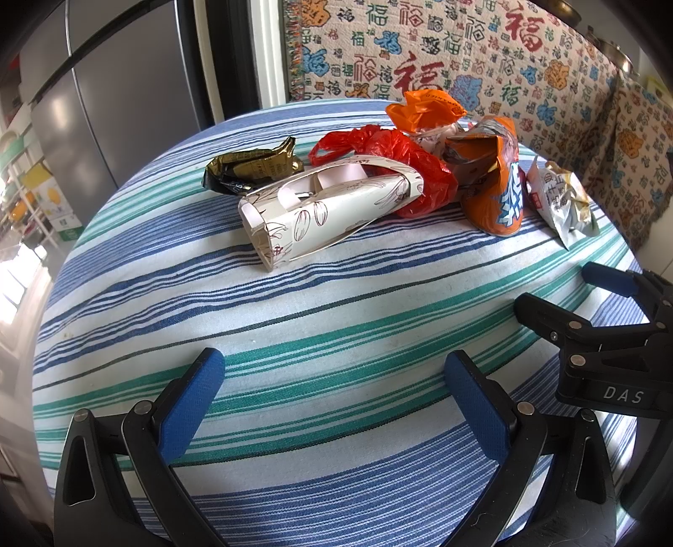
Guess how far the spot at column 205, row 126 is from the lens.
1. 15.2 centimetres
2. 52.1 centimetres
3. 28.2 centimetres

2

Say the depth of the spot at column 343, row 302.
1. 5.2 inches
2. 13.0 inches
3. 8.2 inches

1

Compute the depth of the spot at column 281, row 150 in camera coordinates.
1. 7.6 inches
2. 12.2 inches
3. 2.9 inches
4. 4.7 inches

4

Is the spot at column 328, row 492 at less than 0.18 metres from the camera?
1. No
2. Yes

2

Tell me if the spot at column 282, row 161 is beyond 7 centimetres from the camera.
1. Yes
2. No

1

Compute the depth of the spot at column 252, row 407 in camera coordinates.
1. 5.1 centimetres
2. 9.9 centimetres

2

